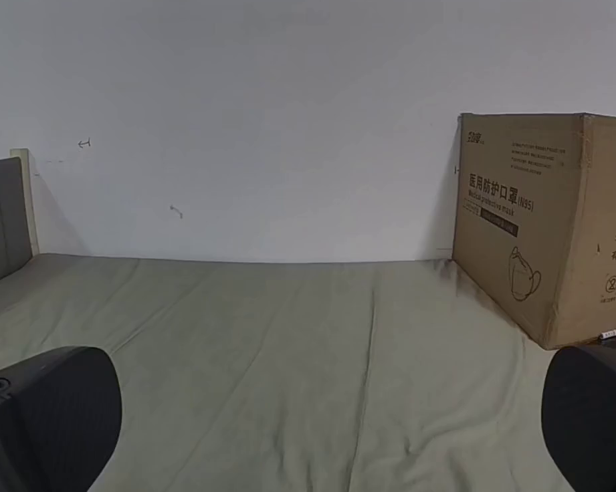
**Tell me the distance from the viewpoint to point (236, 200). Use cm. Number only.**
118.2

**Estimate how far from the lens point (221, 332) is. Use cm. Number only.**
81.1

**Report the depth value at point (455, 7). Use cm. Number only.**
99.4

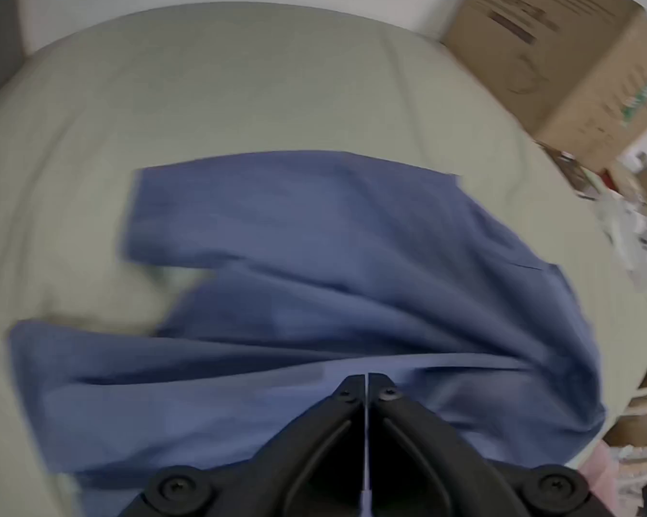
**Tell me the distance from the viewpoint to point (203, 139). Use cm. Number only.**
24.5

**Estimate how far from the lens point (493, 323) is. Use cm. Number only.**
19.6

**Report the depth value at point (397, 122). Use cm. Number only.**
33.2

